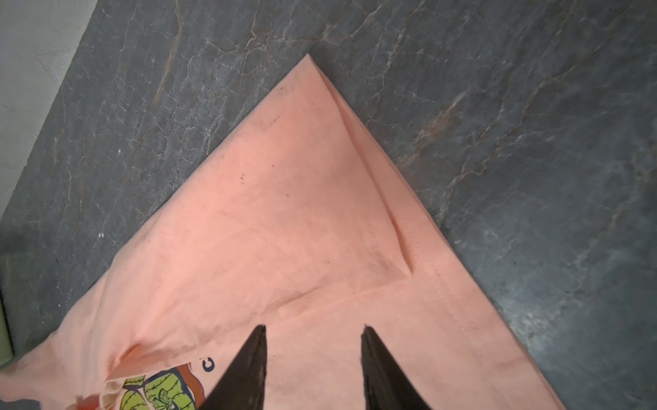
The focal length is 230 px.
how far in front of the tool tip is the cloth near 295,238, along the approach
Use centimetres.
It's 9.1 cm.
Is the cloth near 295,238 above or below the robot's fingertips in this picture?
In the picture, the cloth near 295,238 is above the robot's fingertips.
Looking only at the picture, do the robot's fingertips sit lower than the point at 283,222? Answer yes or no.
Yes.
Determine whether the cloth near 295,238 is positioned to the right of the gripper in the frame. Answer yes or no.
No.
